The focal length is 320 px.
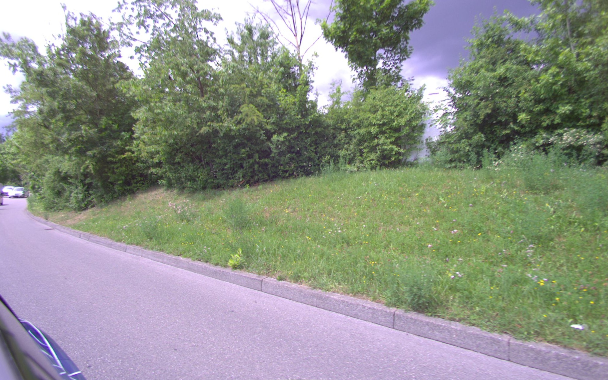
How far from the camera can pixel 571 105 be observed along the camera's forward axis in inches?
258

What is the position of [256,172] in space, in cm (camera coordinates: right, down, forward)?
(-146, -54, 1070)

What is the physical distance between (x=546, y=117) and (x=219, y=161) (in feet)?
29.7

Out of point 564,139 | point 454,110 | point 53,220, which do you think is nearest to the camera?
point 564,139

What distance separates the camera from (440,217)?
5.63 metres

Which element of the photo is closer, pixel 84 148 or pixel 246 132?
pixel 246 132

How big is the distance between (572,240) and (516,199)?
1510mm

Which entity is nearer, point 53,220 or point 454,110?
point 454,110

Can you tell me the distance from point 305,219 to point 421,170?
4.29 m

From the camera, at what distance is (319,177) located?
10538 mm

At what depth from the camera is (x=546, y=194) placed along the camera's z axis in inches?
212

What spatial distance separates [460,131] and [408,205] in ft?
16.5

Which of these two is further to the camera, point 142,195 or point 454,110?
point 142,195

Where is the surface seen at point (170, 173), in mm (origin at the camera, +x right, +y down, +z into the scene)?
(-5147, -599, 12666)

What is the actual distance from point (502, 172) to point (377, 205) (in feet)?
10.3

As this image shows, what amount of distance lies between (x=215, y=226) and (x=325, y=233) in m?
3.18

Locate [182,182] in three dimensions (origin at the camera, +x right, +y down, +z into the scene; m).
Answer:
(-4.60, -0.26, 12.47)

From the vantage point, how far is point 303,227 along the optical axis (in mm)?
6468

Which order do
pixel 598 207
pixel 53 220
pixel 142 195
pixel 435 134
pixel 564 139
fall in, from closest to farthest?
pixel 598 207 → pixel 564 139 → pixel 435 134 → pixel 142 195 → pixel 53 220

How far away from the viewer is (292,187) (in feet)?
30.2

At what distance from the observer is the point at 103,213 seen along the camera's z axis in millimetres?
13359

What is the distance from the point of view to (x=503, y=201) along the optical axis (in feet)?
18.5

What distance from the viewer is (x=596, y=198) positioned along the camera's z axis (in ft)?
13.7
